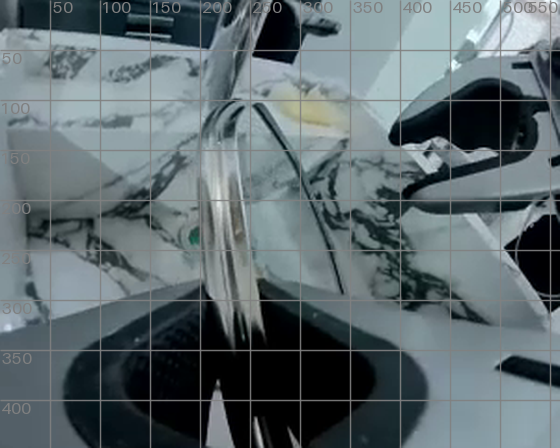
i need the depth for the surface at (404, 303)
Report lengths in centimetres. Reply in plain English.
Relative to the camera, the surface at (404, 303) sits at a depth of 35.5 cm.
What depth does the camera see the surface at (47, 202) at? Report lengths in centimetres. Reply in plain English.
The surface at (47, 202) sits 23.3 cm from the camera.
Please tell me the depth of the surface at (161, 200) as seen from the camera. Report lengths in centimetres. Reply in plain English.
The depth of the surface at (161, 200) is 30.7 cm.
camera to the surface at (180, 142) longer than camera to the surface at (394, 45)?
no
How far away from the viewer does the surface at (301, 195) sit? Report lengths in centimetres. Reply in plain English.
From the viewpoint of this photo, the surface at (301, 195) is 44.1 cm away.
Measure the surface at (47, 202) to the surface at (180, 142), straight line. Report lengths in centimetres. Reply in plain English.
The straight-line distance between the surface at (47, 202) and the surface at (180, 142) is 15.7 cm.
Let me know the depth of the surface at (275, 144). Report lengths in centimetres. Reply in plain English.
The distance from the camera to the surface at (275, 144) is 31.1 cm.
